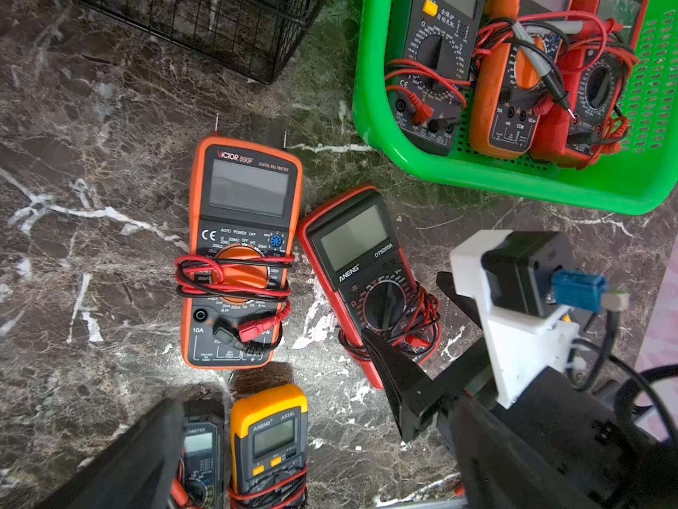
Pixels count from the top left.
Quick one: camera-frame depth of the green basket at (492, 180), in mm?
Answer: Approximately 222 mm.
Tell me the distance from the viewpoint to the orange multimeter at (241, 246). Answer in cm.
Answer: I'd estimate 21.1 cm.
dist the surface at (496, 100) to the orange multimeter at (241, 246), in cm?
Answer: Somewhere around 27.0 cm.
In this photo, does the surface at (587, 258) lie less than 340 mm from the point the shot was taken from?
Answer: No
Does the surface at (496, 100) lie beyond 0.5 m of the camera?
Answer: No
